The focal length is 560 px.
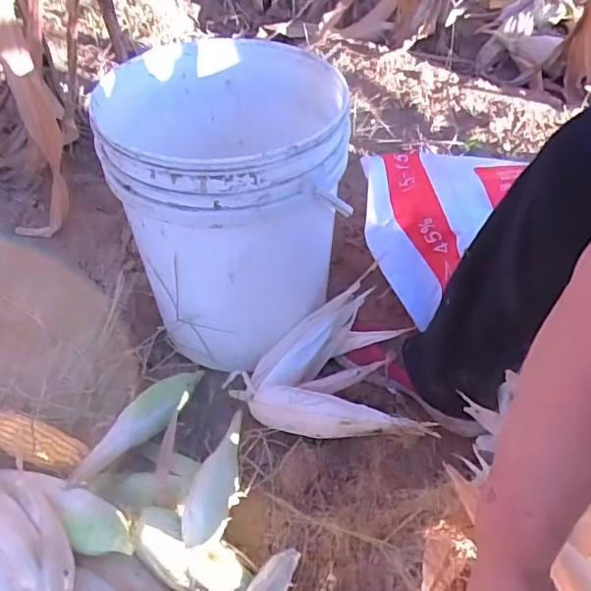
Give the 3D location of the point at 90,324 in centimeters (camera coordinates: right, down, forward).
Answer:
(-31.1, 4.4, 84.8)

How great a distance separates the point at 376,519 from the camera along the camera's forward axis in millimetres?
655

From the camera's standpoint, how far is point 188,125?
832 millimetres

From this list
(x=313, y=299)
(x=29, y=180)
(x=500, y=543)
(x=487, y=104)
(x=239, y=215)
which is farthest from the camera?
(x=487, y=104)

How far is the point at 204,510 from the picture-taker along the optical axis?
62.0cm

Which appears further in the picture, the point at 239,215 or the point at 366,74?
the point at 366,74

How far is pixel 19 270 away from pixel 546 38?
4.654 feet

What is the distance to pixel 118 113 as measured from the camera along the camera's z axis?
73.2cm

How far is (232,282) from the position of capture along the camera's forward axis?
0.685m

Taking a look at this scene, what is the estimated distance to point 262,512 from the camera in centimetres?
70.5

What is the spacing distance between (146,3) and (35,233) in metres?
0.832

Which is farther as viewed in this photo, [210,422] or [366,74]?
[366,74]

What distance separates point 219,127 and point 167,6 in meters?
0.853

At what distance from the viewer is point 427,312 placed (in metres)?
0.819

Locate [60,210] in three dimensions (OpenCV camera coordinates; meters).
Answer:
(-0.395, -0.143, 0.936)

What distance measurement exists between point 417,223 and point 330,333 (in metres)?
0.192

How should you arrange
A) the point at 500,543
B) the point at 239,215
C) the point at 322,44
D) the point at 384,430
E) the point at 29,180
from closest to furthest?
the point at 500,543, the point at 239,215, the point at 384,430, the point at 29,180, the point at 322,44

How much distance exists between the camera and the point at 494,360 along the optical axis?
0.614 meters

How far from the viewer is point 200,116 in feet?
2.722

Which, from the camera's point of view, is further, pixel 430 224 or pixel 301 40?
pixel 301 40

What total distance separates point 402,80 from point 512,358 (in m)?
0.887

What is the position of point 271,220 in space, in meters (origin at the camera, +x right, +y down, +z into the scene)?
(-0.027, -0.084, 0.624)

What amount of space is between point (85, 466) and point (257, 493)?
215 mm
